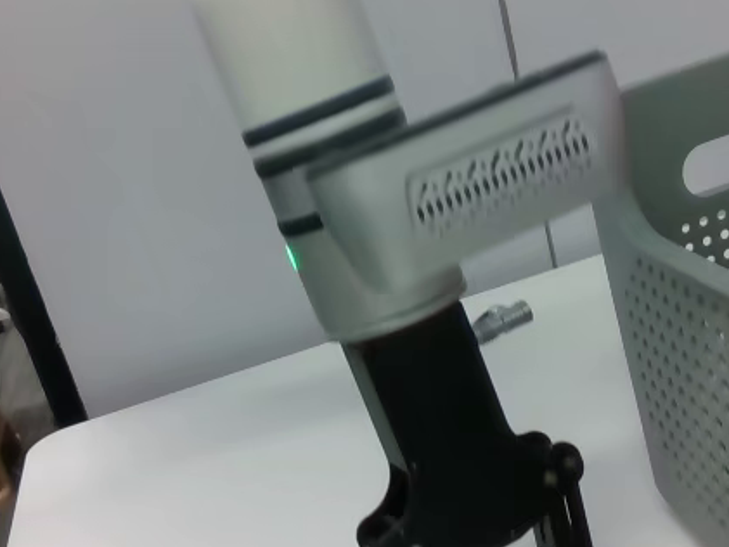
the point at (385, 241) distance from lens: 0.334 metres
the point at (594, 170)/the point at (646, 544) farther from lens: the point at (646, 544)
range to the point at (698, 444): 0.420 metres
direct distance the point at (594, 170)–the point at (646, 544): 0.210 metres
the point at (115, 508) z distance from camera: 0.644 metres
